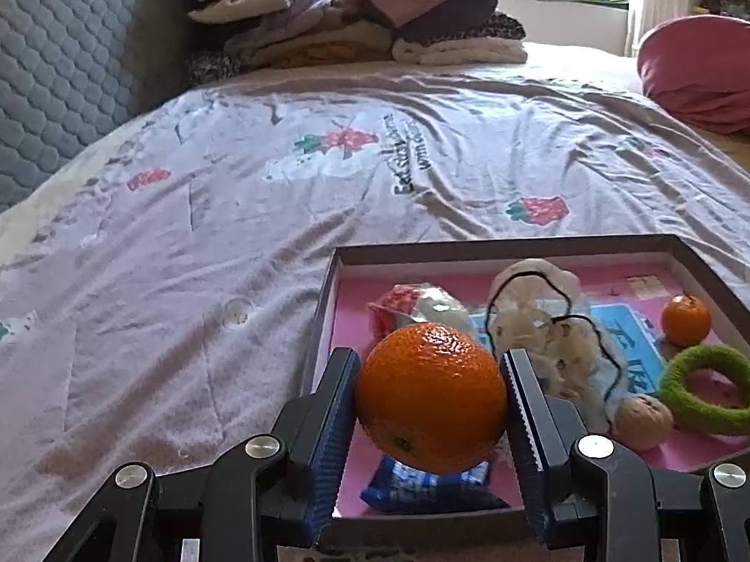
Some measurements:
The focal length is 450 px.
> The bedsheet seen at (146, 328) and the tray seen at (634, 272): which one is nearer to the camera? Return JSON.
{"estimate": "bedsheet"}
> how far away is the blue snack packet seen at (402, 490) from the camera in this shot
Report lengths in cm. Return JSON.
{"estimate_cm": 18.1}
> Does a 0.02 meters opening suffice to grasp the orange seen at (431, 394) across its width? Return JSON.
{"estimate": false}
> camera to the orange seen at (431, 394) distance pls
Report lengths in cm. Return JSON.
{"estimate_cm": 9.6}
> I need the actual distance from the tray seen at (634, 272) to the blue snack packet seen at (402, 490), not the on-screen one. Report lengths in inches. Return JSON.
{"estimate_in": 10.8}
